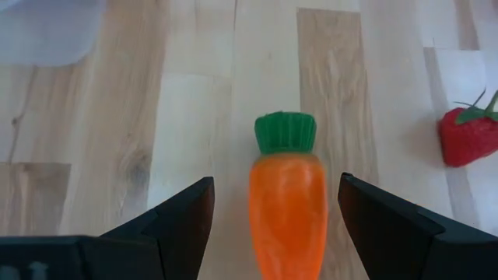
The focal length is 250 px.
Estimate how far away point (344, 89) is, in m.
0.166
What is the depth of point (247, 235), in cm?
13.9
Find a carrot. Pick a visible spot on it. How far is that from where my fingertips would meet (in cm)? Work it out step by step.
Where the fingertips would meet: at (274, 187), depth ≈ 11.0 cm
Carrot: at (287, 195), depth ≈ 11.0 cm
Ahead = object depth − fingertip depth = 11.0 − 11.0 = 0.0 cm
Right of the fingertips ≈ 0.6 cm
Down from the fingertips ≈ 0.4 cm
Distance = √(ahead² + right² + down²) = √(0.0² + 0.6² + 0.4²) = 0.7 cm
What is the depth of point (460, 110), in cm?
14.6
